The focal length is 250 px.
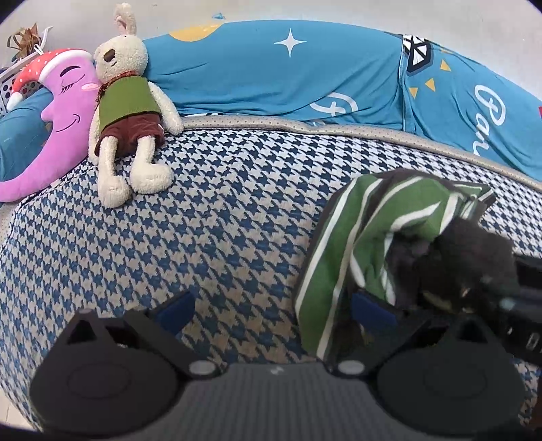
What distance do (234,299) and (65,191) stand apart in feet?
1.095

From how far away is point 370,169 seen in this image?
0.307m

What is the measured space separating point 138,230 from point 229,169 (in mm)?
134

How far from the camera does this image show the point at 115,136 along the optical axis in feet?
0.968

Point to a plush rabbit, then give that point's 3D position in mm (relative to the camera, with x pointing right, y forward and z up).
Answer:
(129, 112), at (-222, 301, 182)

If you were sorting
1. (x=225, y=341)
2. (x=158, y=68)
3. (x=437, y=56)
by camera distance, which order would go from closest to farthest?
(x=225, y=341), (x=437, y=56), (x=158, y=68)

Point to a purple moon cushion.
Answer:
(64,115)

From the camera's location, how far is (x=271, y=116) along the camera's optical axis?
0.382m

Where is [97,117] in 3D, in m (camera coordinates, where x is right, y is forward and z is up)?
(-0.304, 0.315, 0.198)

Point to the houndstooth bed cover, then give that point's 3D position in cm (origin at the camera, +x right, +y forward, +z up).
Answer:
(220,237), at (-5.6, 24.8, -0.5)

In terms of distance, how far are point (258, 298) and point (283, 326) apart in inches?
1.34

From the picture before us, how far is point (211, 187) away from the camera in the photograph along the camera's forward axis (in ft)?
0.979

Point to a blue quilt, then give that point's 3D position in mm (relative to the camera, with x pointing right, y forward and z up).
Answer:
(288, 75), at (19, 346, 252)

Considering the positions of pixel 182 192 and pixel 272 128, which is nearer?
pixel 182 192

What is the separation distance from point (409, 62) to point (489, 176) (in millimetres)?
228

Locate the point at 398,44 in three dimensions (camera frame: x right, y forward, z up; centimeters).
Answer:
(19.3, 27.8, 29.8)

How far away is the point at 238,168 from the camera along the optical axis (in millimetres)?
304

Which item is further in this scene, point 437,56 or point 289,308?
point 437,56

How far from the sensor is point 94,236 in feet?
0.845

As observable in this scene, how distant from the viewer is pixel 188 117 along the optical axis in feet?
1.290

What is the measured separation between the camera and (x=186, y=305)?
0.127m
